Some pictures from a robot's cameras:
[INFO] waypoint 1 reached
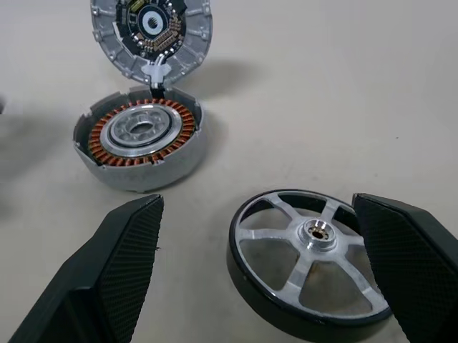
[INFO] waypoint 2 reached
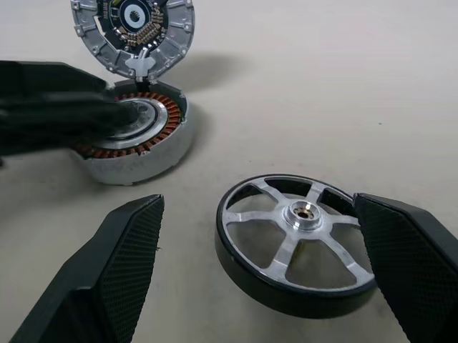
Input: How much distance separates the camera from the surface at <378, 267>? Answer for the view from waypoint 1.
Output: 3.4 in
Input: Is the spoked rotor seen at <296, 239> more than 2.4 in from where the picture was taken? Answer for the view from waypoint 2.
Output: yes
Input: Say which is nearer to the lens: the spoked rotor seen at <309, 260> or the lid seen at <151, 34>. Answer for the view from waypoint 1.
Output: the spoked rotor
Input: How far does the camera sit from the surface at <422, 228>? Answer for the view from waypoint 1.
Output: 2.7 in
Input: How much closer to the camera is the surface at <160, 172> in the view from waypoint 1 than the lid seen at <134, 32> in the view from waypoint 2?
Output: 1.5 in
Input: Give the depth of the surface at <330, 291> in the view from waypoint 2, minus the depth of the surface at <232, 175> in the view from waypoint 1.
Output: -3.6 in
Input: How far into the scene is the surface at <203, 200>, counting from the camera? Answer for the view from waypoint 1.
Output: 7.4 in
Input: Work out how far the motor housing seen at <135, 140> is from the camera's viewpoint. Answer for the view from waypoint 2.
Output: 7.5 in
